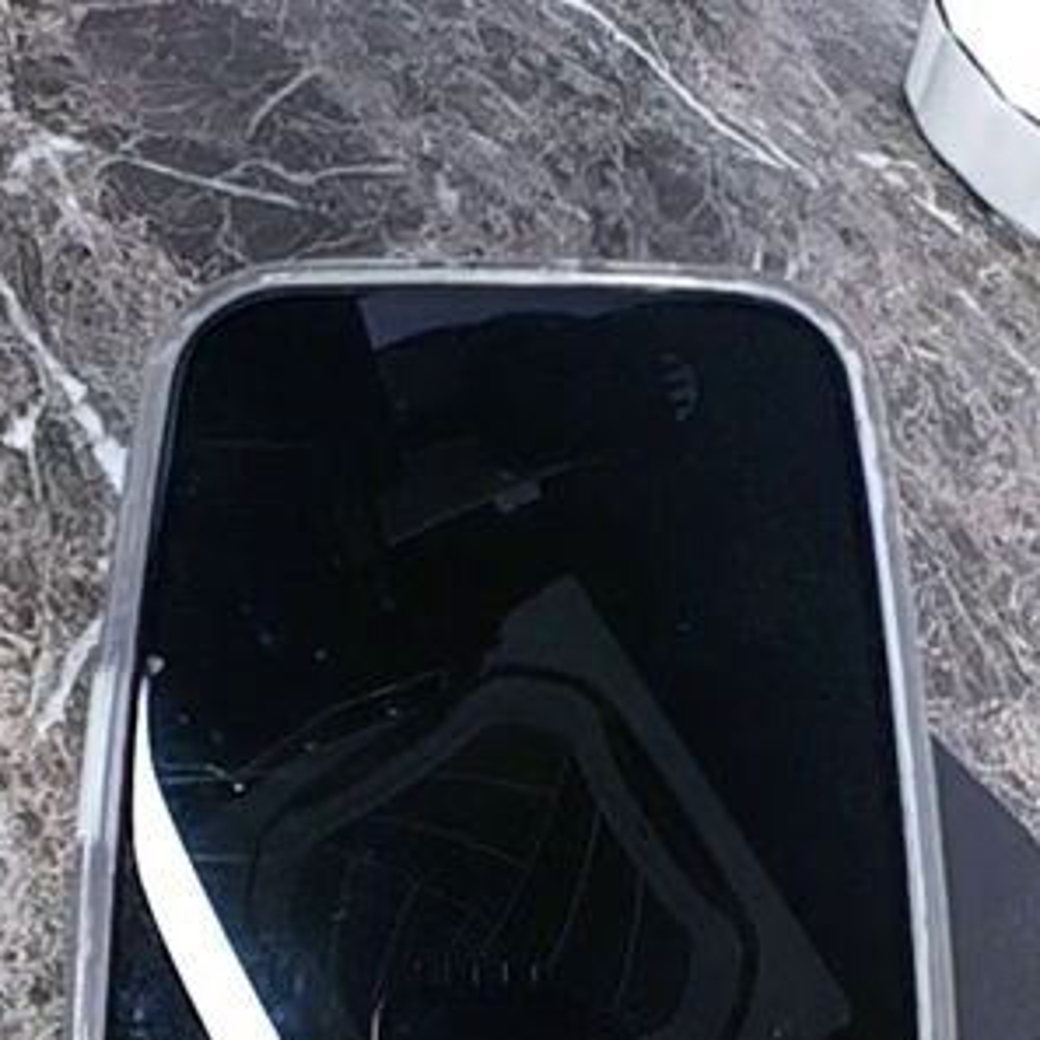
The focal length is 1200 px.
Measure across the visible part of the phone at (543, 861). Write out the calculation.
Real size: about 7.1 cm
Endpoints: (85, 861), (936, 861)
Size in the image = 936 - 85 = 851 px
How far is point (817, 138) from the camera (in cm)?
36.7
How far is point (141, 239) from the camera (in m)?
0.256
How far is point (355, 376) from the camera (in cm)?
11.5
